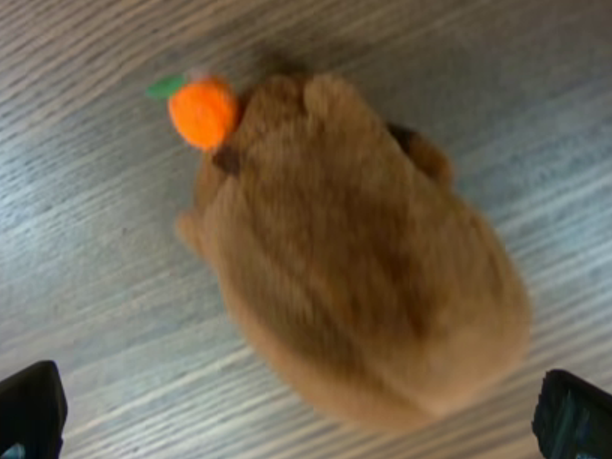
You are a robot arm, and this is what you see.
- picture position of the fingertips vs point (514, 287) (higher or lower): lower
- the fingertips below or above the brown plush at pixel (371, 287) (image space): below
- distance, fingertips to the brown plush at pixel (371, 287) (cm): 4.4
